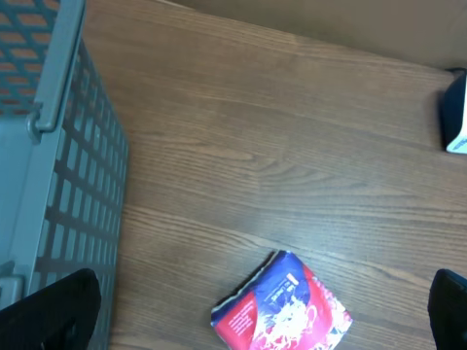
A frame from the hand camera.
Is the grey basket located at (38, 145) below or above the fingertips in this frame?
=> above
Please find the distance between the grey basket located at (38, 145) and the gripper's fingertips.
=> 19.3 centimeters
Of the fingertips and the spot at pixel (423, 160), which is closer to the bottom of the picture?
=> the fingertips
